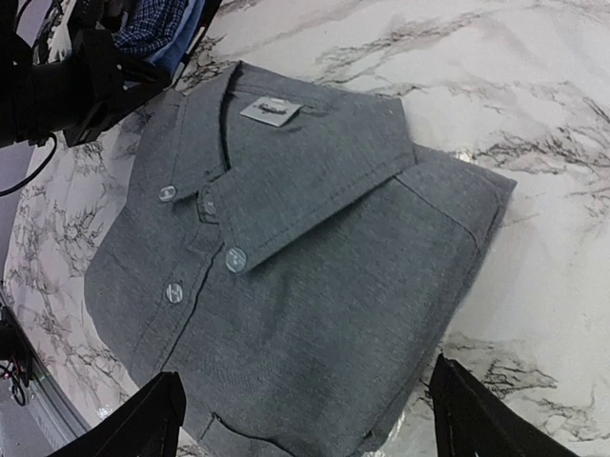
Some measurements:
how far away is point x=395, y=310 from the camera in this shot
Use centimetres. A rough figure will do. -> Around 13 cm.
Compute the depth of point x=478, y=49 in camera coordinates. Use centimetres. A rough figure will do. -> Around 16 cm.
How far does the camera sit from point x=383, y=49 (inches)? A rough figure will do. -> Around 8 in.
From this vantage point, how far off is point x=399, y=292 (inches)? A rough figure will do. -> Around 5 in.
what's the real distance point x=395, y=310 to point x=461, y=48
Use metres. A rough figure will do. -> Around 0.16 m.
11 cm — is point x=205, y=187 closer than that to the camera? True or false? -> False.
